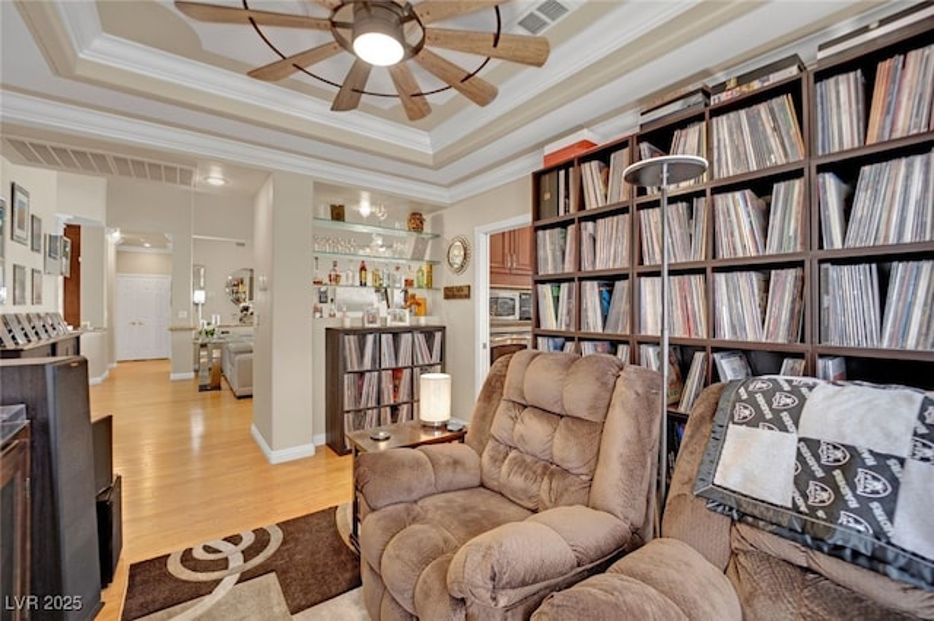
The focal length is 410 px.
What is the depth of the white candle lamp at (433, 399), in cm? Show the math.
Edge pixels: (435, 372), (434, 427)
Physical size ≈ 31.6 cm
Apparent size = √((435 - 434)² + (427 - 372)²) = 55 px
Depth = focal length · physical size / apparent size = 410 · 31.6 / 55 = 235.6 cm
